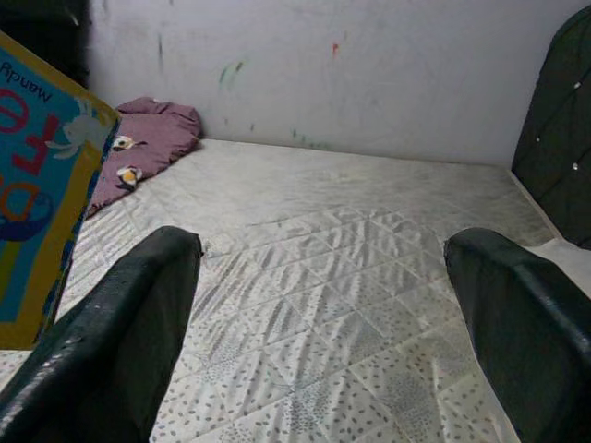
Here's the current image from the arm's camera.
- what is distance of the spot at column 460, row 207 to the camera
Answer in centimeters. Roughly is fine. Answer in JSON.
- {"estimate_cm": 111}
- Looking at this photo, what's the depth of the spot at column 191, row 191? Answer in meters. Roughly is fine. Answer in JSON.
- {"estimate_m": 1.17}
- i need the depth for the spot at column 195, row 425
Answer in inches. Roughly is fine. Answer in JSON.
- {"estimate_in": 20}
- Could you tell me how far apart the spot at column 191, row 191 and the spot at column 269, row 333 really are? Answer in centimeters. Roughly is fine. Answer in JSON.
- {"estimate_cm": 64}
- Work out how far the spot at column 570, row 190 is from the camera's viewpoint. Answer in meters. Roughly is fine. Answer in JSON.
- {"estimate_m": 0.96}
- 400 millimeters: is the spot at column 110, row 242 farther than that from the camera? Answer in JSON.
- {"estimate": true}
